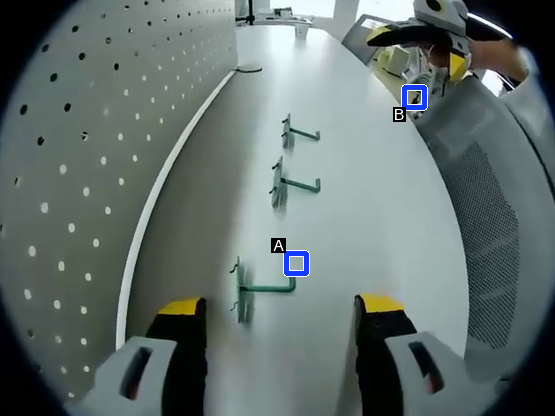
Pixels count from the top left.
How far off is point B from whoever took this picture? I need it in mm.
2049
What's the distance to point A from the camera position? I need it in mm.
135
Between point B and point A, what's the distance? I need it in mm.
3498
